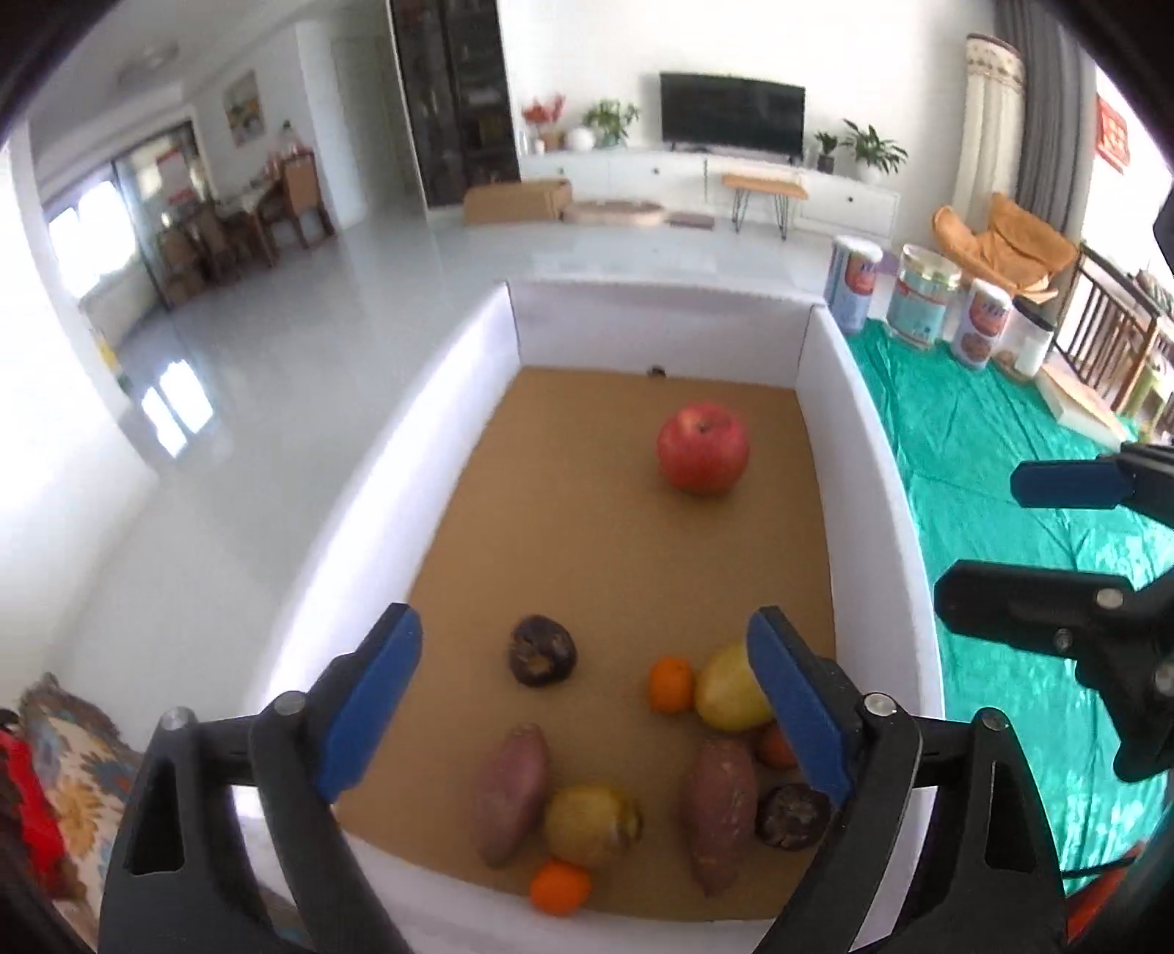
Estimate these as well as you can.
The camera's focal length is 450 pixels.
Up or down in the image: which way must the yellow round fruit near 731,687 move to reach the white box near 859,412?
Up
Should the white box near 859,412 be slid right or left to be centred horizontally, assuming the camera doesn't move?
Left
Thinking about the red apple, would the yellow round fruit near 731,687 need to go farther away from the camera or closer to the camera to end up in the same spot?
Farther
